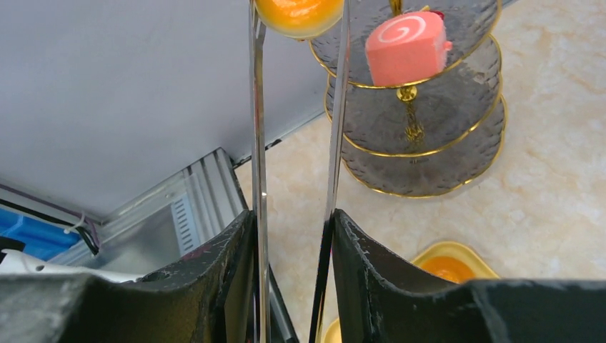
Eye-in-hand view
The pink swirl roll at pixel (407,44) sits 8.9 inches from the camera.
Relative to the camera, the spot at pixel (78,262) sits at a depth of 22.5 inches.
The camera's distance to the spot at pixel (281,142) comes out to 22.0 inches.
Seen from the camera, the spot at pixel (508,188) lies further off than the spot at pixel (444,76) by about 3.4 inches.
A string stretched from the pink swirl roll at pixel (407,44) to the spot at pixel (148,229) would measure 20.8 inches.
Comparing the spot at pixel (154,43) and the spot at pixel (148,229), the more distant object is the spot at pixel (148,229).
